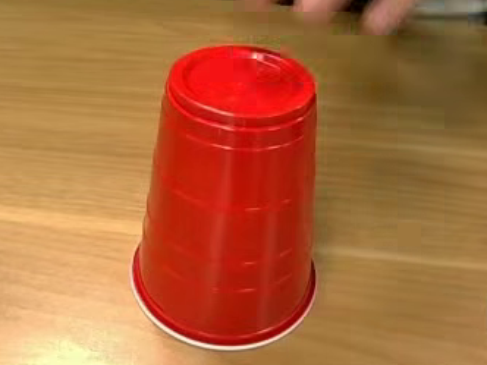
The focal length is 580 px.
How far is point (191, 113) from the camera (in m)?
0.22
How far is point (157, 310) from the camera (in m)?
0.26
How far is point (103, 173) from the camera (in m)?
0.36
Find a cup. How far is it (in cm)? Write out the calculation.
Pixel: (220, 266)
Edges: (223, 349), (225, 46)
Size in the image = sqrt((225 - 223)^2 + (349 - 46)^2) = 303 px
Real size: about 13.7 cm
Depth = focal length * real size / size in the image = 580 * 13.7 / 303 = 26.2 cm
